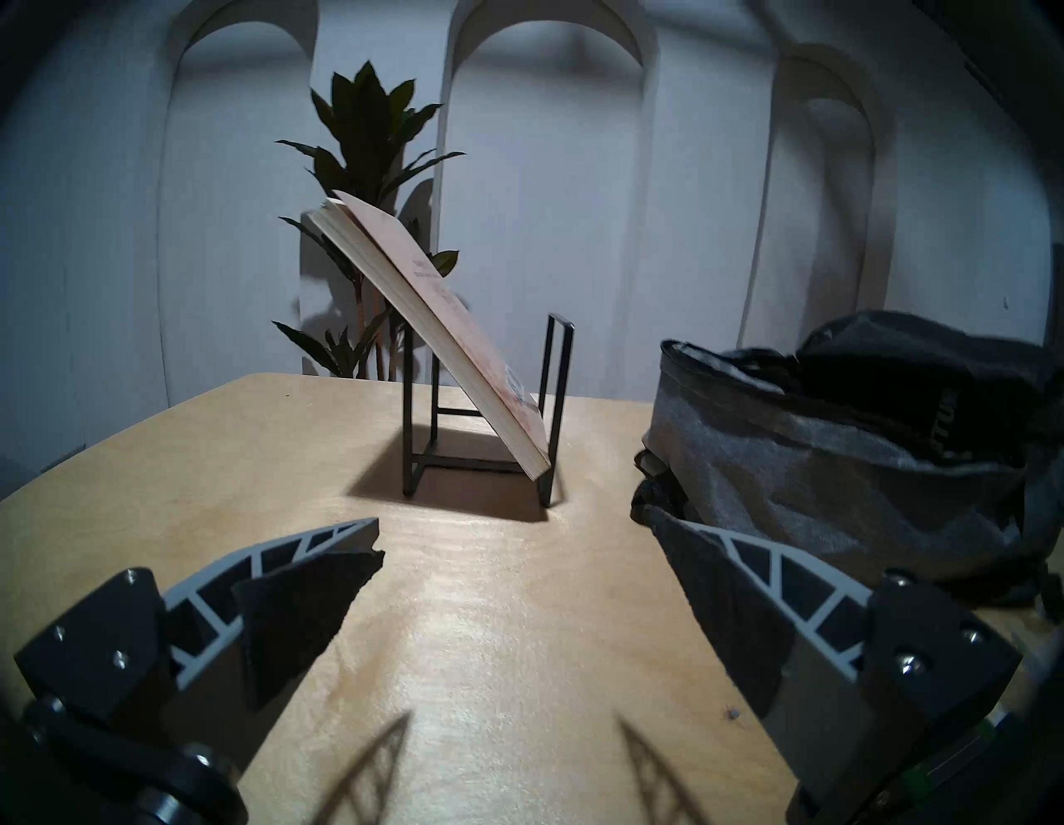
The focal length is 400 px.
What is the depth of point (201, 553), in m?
0.214
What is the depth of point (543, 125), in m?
1.533
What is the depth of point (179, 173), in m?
1.422
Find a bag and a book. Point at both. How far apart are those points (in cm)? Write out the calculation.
Bag: at (899, 442), depth: about 18.1 cm
Book: at (378, 245), depth: about 22.2 cm
Offset across the image: about 30.0 cm
Depth offset = 22.2 - 18.1 = 4.1 cm
Distance = sqrt(offset across the image^2 + depth offset^2) = sqrt(30.0^2 + 4.1^2) = 30.3 cm
